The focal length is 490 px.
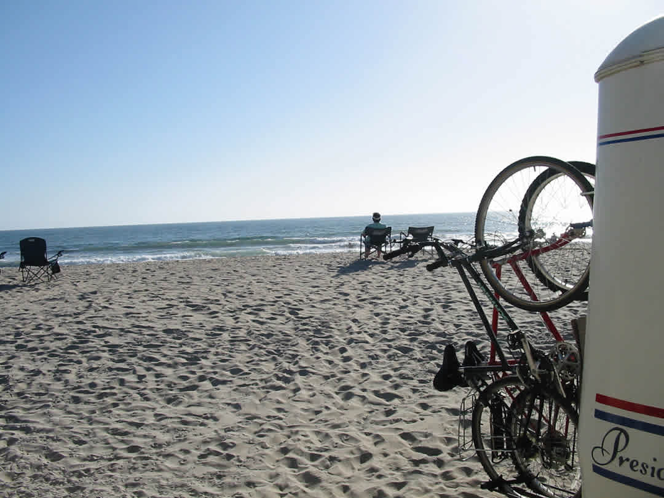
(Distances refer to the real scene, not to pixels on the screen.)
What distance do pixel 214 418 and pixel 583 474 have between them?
3.14m

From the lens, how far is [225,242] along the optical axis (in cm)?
4019

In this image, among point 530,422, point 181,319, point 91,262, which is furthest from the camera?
point 91,262

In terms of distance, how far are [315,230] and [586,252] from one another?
2513 inches

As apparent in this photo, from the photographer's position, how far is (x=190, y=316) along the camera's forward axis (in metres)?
7.73

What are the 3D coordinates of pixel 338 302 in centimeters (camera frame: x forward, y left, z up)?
(856, -11, -95)

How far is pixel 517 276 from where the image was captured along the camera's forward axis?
283cm

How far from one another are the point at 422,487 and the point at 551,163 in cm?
213

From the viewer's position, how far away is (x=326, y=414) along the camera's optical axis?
4230mm

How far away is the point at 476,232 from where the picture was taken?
3016mm

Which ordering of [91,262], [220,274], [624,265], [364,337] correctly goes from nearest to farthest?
[624,265] < [364,337] < [220,274] < [91,262]

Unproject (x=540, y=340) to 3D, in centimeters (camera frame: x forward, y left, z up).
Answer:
(577, -246, -109)

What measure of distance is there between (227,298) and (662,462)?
320 inches

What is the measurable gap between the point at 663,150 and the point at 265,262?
15.1 m

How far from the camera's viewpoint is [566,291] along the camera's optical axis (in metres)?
2.53

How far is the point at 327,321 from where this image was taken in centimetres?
728

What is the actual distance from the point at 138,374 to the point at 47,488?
6.78ft

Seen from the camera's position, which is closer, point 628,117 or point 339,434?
point 628,117

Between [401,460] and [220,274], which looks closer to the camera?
[401,460]

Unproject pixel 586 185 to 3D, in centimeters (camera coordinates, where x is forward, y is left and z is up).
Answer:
(237, -124, 31)

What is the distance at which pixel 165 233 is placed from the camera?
247 feet

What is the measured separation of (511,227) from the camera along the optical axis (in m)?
3.00
